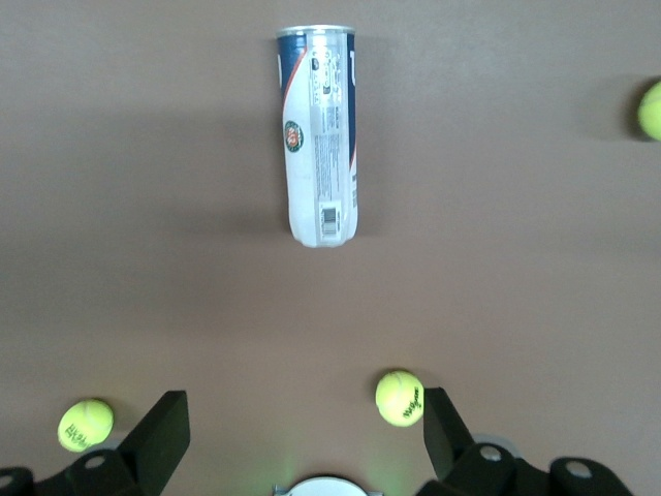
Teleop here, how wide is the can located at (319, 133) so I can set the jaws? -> Around 7.1 centimetres.
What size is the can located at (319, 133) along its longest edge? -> Around 20.8 centimetres.
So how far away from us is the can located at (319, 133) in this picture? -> Around 37.6 centimetres.
